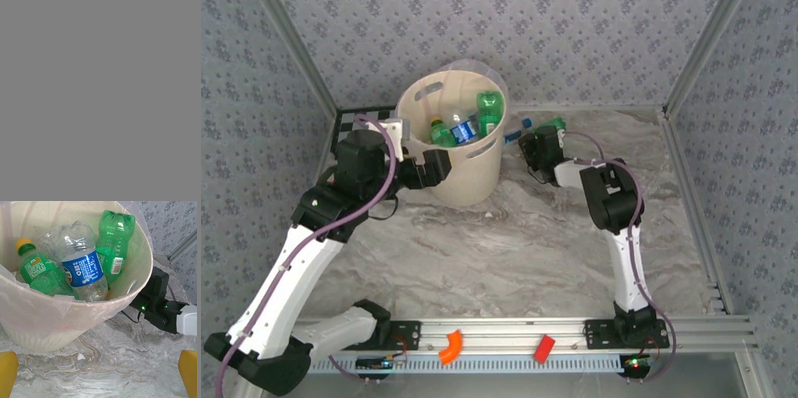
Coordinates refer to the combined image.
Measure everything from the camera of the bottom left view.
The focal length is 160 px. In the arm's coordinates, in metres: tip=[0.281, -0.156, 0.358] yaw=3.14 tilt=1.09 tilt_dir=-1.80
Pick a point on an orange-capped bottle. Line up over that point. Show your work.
Orange-capped bottle: pixel (38, 269)
Going straight down, the gripper lands at: (37, 394)
Gap right in the picture ~ -0.052 m
Gap up in the picture ~ 0.146 m
Picture right, in the arm's axes = (cos(yaw), sin(yaw)) = (cos(3.14), sin(3.14)) = (-1.000, 0.002)
Picture up, in the arm's axes = (-sin(yaw), cos(yaw)) = (-0.002, -1.000)
Move = gap right * picture right + gap up * picture up = -0.052 * (-1.000, 0.002) + 0.146 * (-0.002, -1.000) = (0.052, -0.146) m
New position = tip + move = (0.281, -0.156) + (0.052, -0.146) = (0.333, -0.302) m
Length of the move = sqrt(0.052**2 + (-0.146)**2) = 0.155 m
Lined up already (within 0.02 m)? 0.155 >= 0.02, so no
